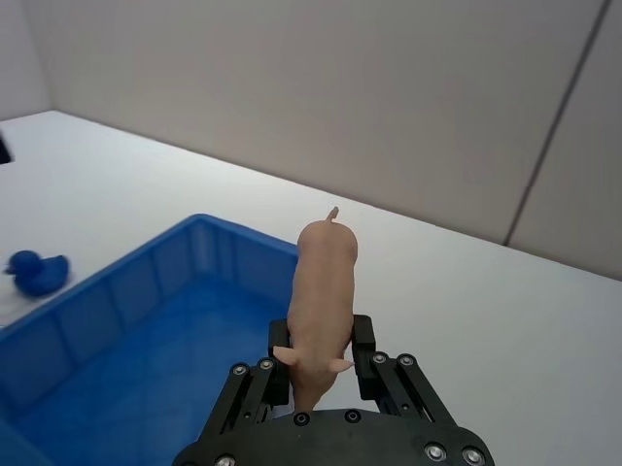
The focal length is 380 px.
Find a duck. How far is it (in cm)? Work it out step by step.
Position in the image: (40, 277)
Edges: (33, 296), (39, 255)
Size in the image = √((39 - 33)² + (296 - 255)²) = 41 px
True size ≈ 4.1 cm
Depth = focal length × true size / size in the image = 380 × 4.1 / 41 = 38.0 cm
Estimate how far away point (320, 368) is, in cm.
15.2
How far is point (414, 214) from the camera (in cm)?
56.0
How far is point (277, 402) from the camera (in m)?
0.147
